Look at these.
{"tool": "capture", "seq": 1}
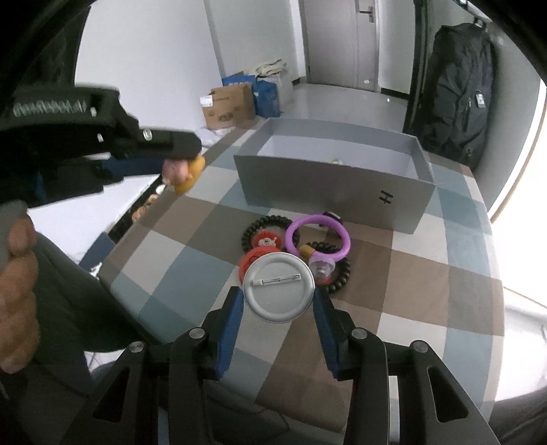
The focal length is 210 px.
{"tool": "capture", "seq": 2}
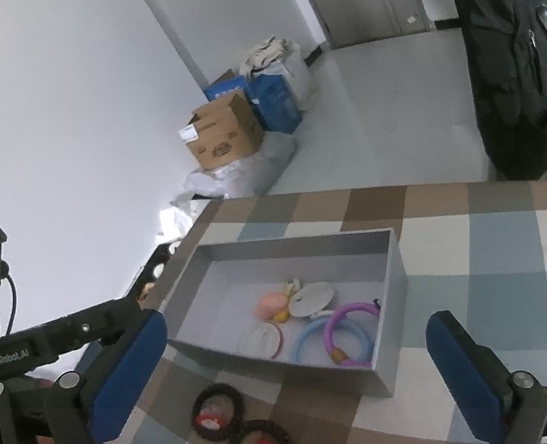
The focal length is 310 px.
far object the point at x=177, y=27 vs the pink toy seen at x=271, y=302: the point at x=177, y=27
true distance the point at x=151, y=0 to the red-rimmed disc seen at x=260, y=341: 57.8 inches
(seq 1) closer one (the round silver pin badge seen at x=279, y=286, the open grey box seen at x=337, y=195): the round silver pin badge
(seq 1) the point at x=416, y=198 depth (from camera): 5.8 inches
